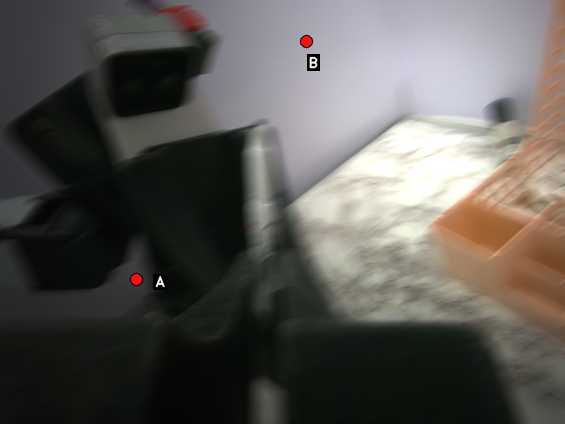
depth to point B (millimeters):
667
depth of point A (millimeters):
699
